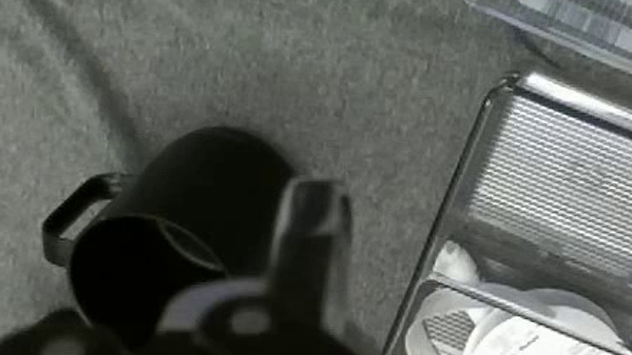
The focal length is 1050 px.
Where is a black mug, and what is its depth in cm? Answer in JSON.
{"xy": [178, 232], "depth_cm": 45.4}
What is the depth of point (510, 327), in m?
0.547
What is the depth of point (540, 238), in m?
0.537
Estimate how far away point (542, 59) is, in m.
0.497
